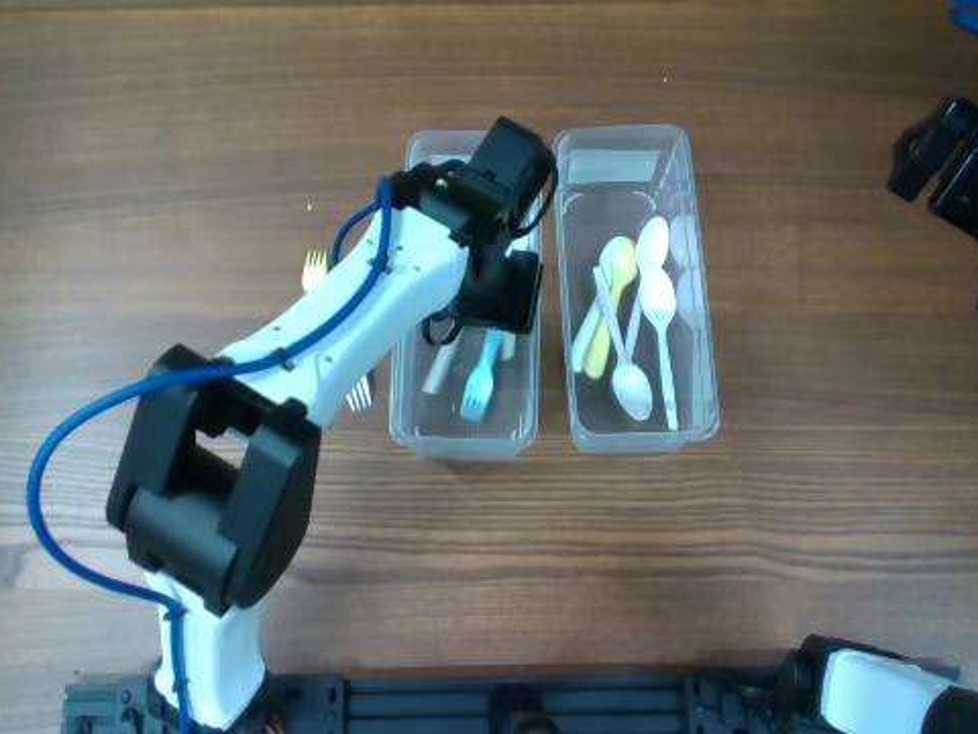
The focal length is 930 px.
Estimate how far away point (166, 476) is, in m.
0.48
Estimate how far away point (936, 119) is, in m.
0.58
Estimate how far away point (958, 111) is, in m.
0.57
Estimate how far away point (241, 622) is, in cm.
59.2
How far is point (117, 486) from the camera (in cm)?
49.0
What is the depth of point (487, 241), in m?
0.61
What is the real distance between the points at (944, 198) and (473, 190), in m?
0.29
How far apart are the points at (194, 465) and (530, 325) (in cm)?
35.6
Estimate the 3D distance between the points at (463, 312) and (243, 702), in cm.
34.3
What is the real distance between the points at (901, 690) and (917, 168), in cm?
32.6
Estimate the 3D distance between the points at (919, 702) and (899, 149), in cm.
35.8
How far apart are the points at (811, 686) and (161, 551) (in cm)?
49.0
